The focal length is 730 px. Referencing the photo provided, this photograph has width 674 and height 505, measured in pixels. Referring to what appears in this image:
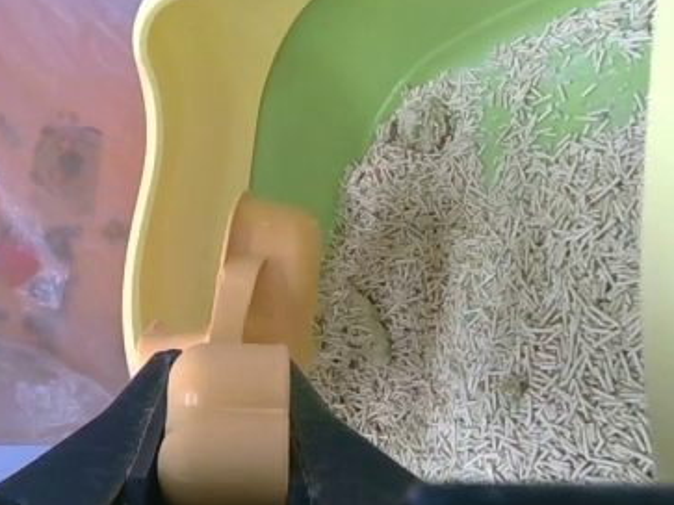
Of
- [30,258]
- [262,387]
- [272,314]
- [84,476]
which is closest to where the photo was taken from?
[84,476]

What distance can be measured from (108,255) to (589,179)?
7.56 inches

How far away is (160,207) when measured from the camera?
0.28 meters

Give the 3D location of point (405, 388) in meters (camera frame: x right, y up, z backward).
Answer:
(0.030, -0.062, -0.337)

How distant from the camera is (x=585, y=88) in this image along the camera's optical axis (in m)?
0.30

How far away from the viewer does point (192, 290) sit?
0.29m

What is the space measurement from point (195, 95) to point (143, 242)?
0.06m

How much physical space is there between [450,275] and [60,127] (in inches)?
7.05

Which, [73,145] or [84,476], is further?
[73,145]

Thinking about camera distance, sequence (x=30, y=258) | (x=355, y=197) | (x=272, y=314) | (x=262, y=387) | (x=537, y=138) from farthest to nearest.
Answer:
(x=355, y=197) → (x=537, y=138) → (x=30, y=258) → (x=272, y=314) → (x=262, y=387)

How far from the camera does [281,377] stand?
0.11 metres

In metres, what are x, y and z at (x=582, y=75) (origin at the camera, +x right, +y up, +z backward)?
(0.093, 0.068, -0.299)

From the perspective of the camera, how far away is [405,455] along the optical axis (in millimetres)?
332

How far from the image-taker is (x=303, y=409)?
0.11 meters

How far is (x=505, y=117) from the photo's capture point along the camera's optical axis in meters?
0.33

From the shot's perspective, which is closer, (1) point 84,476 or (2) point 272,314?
(1) point 84,476

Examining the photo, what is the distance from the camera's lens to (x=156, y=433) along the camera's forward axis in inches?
4.06

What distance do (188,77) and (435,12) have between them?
0.11 metres

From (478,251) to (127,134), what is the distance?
6.24 inches

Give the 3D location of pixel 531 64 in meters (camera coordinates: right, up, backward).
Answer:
(0.079, 0.078, -0.318)

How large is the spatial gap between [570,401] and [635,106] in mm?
108

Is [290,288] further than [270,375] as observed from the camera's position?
Yes

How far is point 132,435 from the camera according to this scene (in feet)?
0.31
